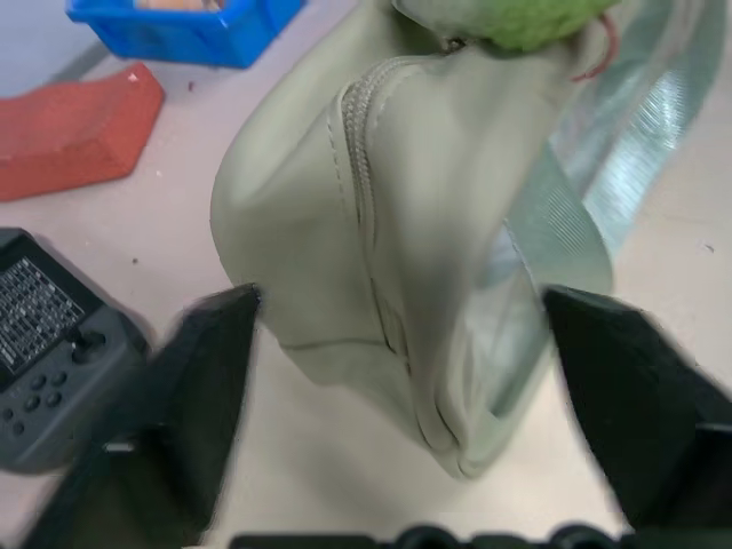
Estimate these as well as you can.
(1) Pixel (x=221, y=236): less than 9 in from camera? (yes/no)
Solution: yes
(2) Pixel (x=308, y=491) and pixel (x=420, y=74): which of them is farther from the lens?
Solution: pixel (x=308, y=491)
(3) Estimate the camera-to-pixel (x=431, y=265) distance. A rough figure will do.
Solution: 4 in
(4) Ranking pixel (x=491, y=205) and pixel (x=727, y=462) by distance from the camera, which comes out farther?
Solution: pixel (x=491, y=205)
